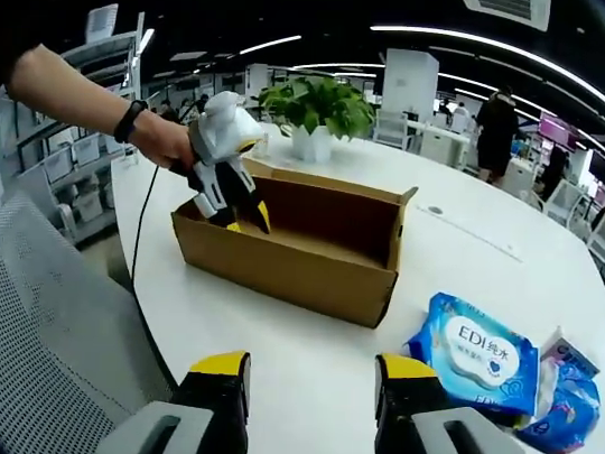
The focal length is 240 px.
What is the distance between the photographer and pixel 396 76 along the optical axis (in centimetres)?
448.4

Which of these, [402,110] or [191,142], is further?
[402,110]

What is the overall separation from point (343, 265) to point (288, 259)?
5.8cm

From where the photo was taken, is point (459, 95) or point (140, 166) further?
point (459, 95)

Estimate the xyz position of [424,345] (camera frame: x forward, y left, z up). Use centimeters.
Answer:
(18.0, -11.3, -10.9)

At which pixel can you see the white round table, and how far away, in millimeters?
(310, 372), 201 millimeters

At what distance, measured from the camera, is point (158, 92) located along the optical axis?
4.404m

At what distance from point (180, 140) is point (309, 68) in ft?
21.373

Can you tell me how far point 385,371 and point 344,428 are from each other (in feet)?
0.446

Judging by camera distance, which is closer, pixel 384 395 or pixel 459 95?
pixel 384 395

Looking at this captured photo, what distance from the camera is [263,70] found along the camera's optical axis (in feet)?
17.228

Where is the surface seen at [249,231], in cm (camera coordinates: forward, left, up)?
(40.7, 9.3, -0.7)

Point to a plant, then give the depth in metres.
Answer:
(316, 109), 0.648 metres

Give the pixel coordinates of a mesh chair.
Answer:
(42, 304)

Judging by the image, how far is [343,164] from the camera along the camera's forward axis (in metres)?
0.787

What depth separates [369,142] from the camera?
1193mm

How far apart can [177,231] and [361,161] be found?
0.695 metres

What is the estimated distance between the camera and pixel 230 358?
0.092 meters

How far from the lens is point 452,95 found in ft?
14.801

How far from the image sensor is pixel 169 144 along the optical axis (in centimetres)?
24.5
